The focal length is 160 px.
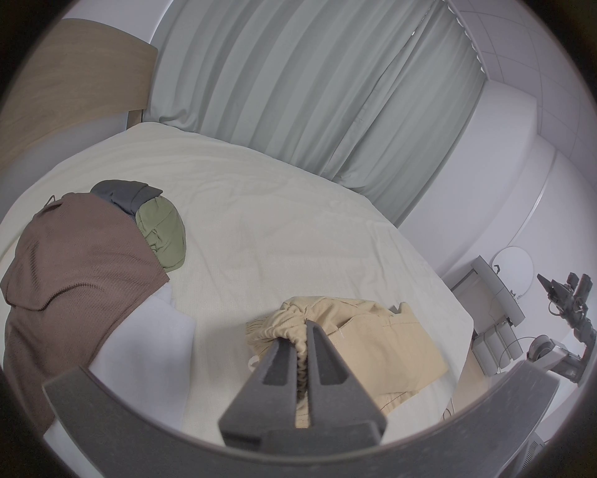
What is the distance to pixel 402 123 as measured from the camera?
3.516ft

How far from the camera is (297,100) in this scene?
2.818 feet

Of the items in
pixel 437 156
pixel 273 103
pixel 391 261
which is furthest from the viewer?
pixel 437 156

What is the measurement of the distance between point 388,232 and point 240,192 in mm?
883

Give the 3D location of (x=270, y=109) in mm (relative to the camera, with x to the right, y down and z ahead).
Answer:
(-178, -854, 871)

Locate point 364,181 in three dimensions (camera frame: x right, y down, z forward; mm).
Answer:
(627, -546, 1409)

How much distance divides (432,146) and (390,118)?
70.6 centimetres

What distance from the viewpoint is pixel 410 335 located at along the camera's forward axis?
233 mm

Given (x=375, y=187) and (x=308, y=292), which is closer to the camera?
(x=308, y=292)

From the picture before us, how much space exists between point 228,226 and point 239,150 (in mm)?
750

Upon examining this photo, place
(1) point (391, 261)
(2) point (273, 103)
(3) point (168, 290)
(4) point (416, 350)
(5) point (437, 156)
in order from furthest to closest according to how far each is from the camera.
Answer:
(5) point (437, 156) → (2) point (273, 103) → (1) point (391, 261) → (4) point (416, 350) → (3) point (168, 290)

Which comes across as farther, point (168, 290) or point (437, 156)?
point (437, 156)

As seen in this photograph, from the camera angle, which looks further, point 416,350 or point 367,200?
point 367,200

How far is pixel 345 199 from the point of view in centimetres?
103.3

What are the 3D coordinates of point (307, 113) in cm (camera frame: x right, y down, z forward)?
(6.1, -86.5, 93.4)

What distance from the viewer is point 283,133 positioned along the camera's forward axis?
1001mm

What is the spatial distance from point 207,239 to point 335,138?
4.089 ft

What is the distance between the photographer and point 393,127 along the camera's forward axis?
1090 millimetres

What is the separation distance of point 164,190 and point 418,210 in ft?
7.691

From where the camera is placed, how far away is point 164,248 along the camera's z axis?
0.201 metres

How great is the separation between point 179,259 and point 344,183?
1417mm

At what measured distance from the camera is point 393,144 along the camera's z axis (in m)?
1.206

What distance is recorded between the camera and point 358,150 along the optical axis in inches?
48.77
